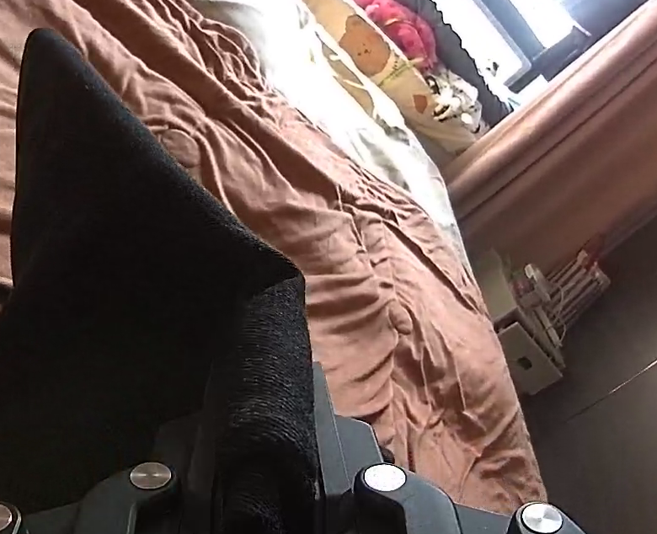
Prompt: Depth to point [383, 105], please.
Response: 143.9 cm.

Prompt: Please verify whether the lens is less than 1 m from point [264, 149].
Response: Yes.

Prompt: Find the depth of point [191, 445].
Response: 8.4 cm.

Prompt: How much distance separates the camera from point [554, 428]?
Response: 166.9 cm.

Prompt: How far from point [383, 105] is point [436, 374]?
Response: 92.9 cm.

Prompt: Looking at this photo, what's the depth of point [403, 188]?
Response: 116.3 cm.

